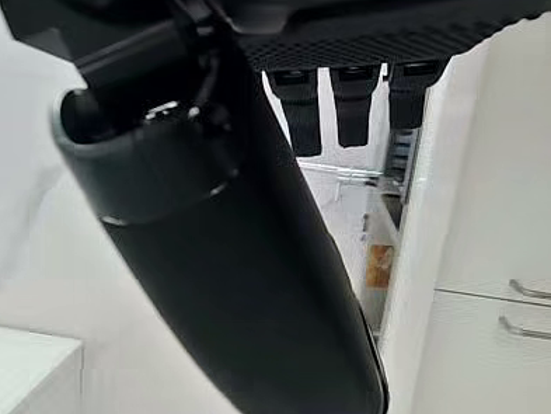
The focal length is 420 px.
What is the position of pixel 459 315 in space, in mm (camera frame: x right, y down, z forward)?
(246, 143, 562)

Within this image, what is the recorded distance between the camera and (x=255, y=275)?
6.3 centimetres

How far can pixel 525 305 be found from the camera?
54.8 centimetres

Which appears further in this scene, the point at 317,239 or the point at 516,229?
the point at 516,229

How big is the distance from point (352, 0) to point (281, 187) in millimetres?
27

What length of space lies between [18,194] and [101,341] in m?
0.438

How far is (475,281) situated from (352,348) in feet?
1.766

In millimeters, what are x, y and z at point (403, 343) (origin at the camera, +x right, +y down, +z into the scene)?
(164, 173, 543)

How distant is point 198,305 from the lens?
0.213 ft

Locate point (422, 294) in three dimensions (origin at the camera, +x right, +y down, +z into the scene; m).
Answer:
(0.185, 0.108, 0.526)

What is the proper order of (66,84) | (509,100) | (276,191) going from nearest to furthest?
(276,191) < (509,100) < (66,84)

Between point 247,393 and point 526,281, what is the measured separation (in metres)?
0.576

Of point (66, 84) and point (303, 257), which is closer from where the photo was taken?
point (303, 257)

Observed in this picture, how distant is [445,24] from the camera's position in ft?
0.182

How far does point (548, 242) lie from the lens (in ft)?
1.727

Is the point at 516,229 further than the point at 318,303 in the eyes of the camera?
Yes

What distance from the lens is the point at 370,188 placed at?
3.126 feet

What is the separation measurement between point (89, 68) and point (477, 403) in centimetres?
67.9

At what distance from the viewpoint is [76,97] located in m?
0.057

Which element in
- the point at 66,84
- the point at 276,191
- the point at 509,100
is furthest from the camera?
the point at 66,84

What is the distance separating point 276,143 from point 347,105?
0.093 metres

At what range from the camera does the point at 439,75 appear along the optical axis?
131 millimetres

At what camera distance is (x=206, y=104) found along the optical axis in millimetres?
53
